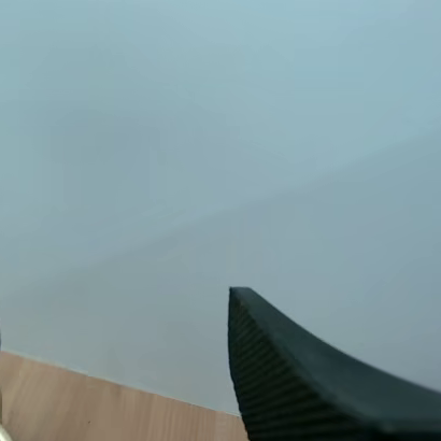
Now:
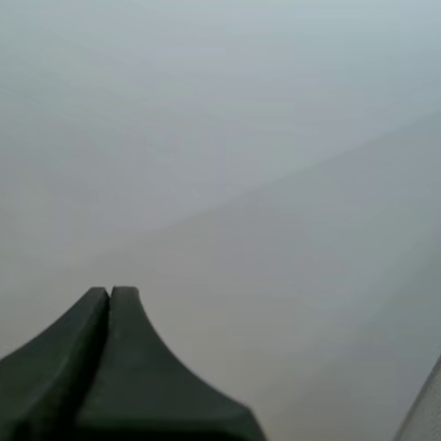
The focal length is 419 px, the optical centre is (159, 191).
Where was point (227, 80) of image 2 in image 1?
out of view
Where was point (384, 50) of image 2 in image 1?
out of view
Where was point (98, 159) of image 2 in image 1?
[230, 95]
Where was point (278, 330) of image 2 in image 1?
out of view
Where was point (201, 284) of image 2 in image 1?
[358, 253]
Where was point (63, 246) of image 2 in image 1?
[185, 204]
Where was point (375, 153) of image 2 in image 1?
out of view
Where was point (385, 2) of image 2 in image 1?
out of view
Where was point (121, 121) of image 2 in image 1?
[262, 41]
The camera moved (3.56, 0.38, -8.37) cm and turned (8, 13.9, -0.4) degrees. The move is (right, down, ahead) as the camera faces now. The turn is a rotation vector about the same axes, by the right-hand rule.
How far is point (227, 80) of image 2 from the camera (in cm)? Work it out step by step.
Match in image 1: out of view, so can't triangulate
Estimated depth: about 38.3 cm
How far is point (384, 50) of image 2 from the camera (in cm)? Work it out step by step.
Match in image 1: out of view, so can't triangulate
Estimated depth: about 37.1 cm
